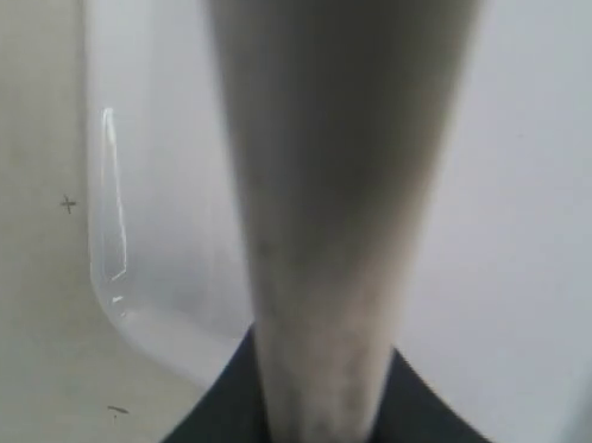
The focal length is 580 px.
### Depth estimate for the surface at (207, 373), please.
The camera is 25.2 centimeters from the surface at (207, 373).

### What's the depth of the surface at (108, 362) in this frame?
Somewhere near 28.5 centimeters.

### Work out how far the surface at (102, 84) is from the camera's viewpoint.
21.1 centimeters from the camera.

